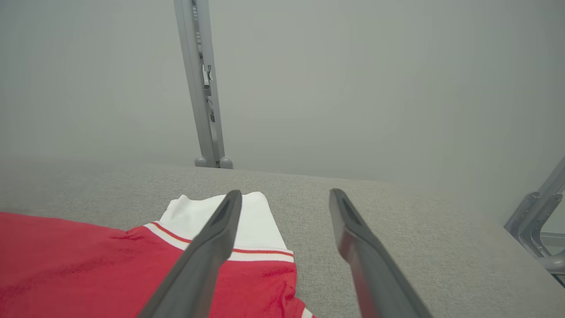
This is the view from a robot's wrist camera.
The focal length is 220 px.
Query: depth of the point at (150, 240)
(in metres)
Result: The point at (150, 240) sits about 0.230 metres away.
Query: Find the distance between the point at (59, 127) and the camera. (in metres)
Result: That's 0.686 metres.
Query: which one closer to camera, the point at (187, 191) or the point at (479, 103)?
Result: I'd say the point at (187, 191).
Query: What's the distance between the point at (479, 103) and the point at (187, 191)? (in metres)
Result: My estimate is 0.674 metres.
